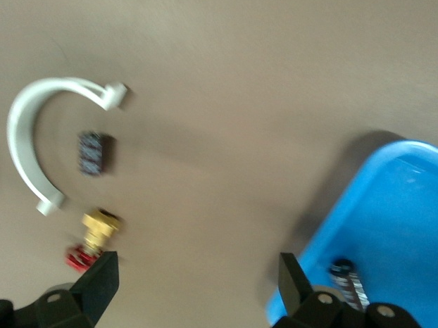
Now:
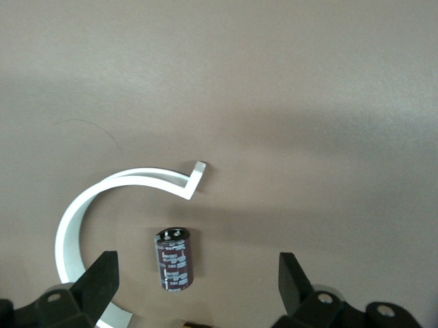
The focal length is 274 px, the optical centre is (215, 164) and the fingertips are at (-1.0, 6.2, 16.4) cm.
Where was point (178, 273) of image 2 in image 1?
[92, 163]
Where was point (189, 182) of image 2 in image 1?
[105, 95]
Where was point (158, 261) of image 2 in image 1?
[80, 152]
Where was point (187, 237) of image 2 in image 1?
[103, 139]
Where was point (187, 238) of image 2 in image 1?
[102, 139]
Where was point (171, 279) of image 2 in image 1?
[86, 167]
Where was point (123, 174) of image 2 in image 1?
[65, 80]
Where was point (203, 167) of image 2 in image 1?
[122, 88]
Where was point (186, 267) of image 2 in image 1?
[98, 161]
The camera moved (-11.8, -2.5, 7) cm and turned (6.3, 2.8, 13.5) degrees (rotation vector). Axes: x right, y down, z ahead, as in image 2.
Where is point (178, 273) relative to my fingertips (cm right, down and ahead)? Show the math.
Same point in image 1: (92, 163)
Lens distortion: small
Corrected for the turn = (92, 163) rotated by (-6.3, -2.8, -13.5) degrees = (81, 225)
Parallax in x = 81 - 178 = -97 px
Pixels from centre = 81 - 215 = -134 px
Depth = (focal length * move right - pixels from centre * move ahead) / parallax = (274 * (-11.8) - (-134) * 7) / (-97) = (-3233.2 - (-938)) / (-97) = -2295.2 / (-97) = 23.7 cm
Right of the camera = (x - centre x) * depth / focal length = (178 - 215) * 23.7 / 274 = -3.2 cm
Down from the camera = (y - centre y) * depth / focal length = (273 - 164) * 23.7 / 274 = 9.4 cm
Offset = (right, down, depth) - fingertips = (-3.2, 9.4, 23.7) - (-1.0, 6.2, 16.4) = (-2.2, 3.2, 7.3) cm
Is that point where the fingertips would close? no
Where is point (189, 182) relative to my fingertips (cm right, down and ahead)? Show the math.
Same point in image 1: (105, 95)
Lens distortion: small
Corrected for the turn = (105, 95) rotated by (-6.3, -2.8, -13.5) degrees = (81, 154)
Parallax in x = 81 - 189 = -108 px
Pixels from centre = 81 - 215 = -134 px
Depth = (focal length * move right - pixels from centre * move ahead) / parallax = (274 * (-11.8) - (-134) * 7) / (-108) = (-3233.2 - (-938)) / (-108) = -2295.2 / (-108) = 21.3 cm
Right of the camera = (x - centre x) * depth / focal length = (189 - 215) * 21.3 / 274 = -2.0 cm
Down from the camera = (y - centre y) * depth / focal length = (182 - 164) * 21.3 / 274 = 1.4 cm
Offset = (right, down, depth) - fingertips = (-2.0, 1.4, 21.3) - (-1.0, 6.2, 16.4) = (-1.0, -4.8, 4.9) cm
Is that point where the fingertips would close? no
